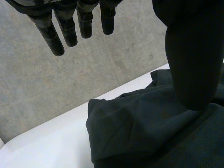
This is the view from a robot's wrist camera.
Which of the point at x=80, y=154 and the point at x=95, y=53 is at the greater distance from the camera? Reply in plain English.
Between the point at x=80, y=154 and the point at x=95, y=53, the more distant from the lens is the point at x=95, y=53.

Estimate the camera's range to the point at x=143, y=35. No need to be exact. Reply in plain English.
From the lens, the point at x=143, y=35 is about 700 mm away.

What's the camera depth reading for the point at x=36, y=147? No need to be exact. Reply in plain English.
The estimated depth of the point at x=36, y=147 from the camera is 412 mm.

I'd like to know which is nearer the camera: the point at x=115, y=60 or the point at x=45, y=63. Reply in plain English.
In the comparison between the point at x=115, y=60 and the point at x=45, y=63, the closer to the camera is the point at x=45, y=63.

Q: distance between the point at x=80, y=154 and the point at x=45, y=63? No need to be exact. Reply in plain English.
As the crow flies, the point at x=80, y=154 to the point at x=45, y=63 is 427 mm.

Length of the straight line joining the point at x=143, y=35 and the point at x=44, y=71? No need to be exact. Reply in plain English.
The distance separating the point at x=143, y=35 and the point at x=44, y=71 is roughly 505 mm.

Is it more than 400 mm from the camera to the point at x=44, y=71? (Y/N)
Y

